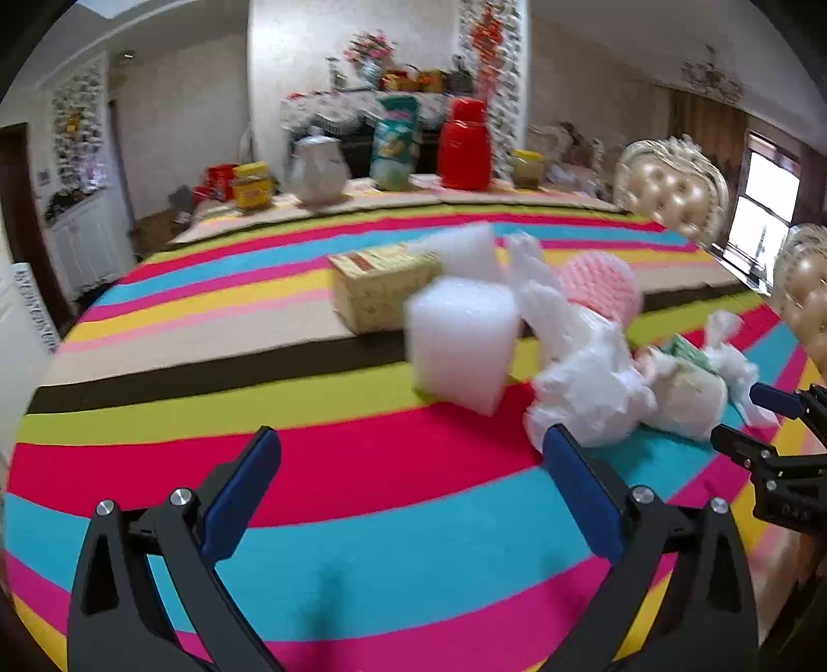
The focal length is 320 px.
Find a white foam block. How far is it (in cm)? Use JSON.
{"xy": [460, 325], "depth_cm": 17.9}
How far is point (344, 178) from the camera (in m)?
0.589
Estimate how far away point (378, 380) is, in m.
0.225
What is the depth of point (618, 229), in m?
0.555
